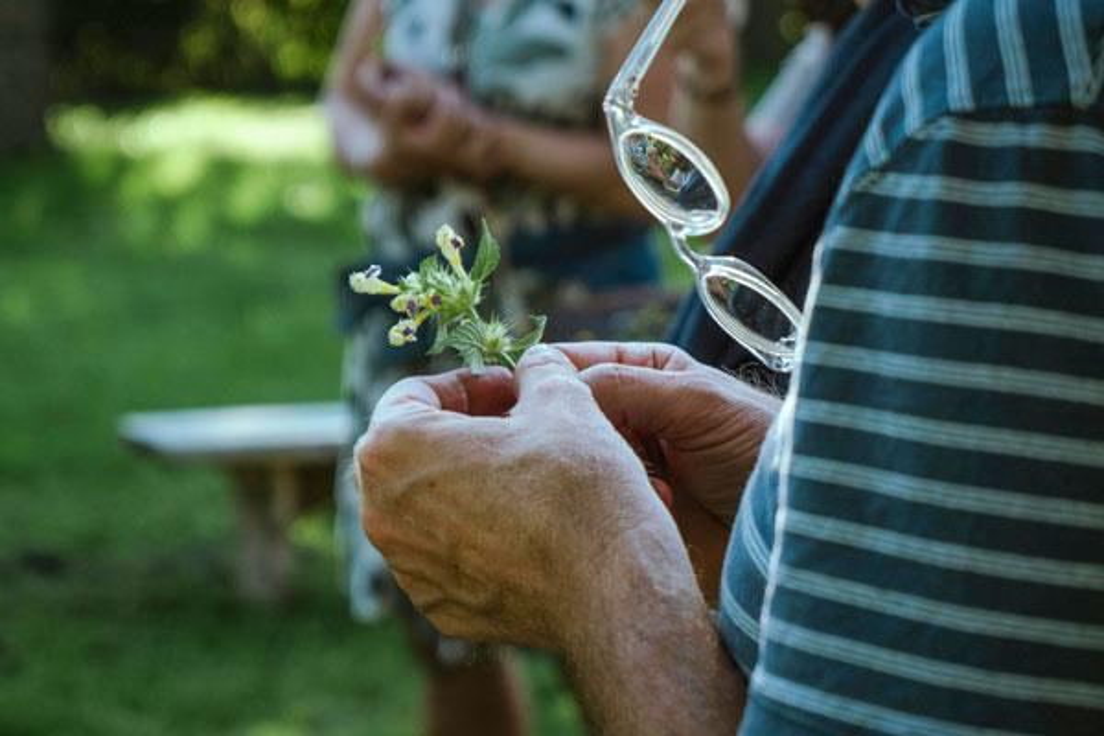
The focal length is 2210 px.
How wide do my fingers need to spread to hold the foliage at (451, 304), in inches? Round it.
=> 2
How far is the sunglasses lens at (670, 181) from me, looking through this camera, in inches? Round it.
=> 29
